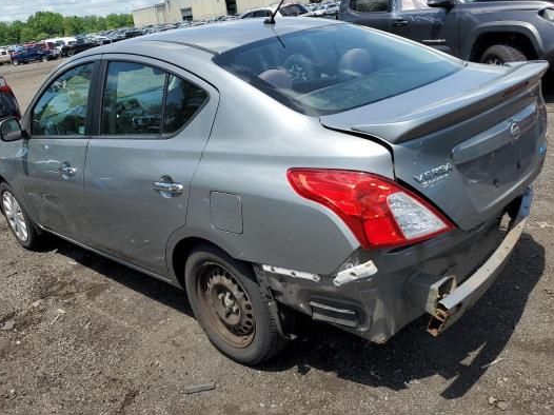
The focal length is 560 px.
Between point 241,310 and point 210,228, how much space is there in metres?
0.52

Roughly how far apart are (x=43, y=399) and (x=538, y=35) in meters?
6.96

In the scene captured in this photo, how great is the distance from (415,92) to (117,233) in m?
2.00

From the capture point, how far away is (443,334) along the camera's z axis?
3.12m

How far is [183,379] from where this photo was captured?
10.1 ft

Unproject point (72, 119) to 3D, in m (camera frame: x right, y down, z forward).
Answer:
(-1.43, -0.61, 3.85)

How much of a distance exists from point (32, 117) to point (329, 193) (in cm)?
303

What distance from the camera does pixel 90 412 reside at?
2938mm

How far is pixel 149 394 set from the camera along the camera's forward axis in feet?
9.88

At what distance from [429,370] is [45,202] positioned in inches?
120

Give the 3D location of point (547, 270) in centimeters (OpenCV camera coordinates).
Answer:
(173, 40, 364)

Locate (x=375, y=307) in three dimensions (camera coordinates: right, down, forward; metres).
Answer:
(0.41, 0.42, 2.36)

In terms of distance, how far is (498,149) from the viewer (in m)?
2.63

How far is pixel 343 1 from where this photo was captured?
10307mm

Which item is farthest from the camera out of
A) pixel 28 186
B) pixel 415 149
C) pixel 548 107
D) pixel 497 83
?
pixel 548 107

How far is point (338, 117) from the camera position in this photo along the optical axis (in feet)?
8.17

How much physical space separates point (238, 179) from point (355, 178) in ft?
1.98

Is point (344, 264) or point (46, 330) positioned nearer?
point (344, 264)

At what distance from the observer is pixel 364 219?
7.31 feet

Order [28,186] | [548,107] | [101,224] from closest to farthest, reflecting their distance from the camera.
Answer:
1. [101,224]
2. [28,186]
3. [548,107]

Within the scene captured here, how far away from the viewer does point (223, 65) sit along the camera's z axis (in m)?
2.87

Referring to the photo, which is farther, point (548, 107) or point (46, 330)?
point (548, 107)

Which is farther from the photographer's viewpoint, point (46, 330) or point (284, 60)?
point (46, 330)
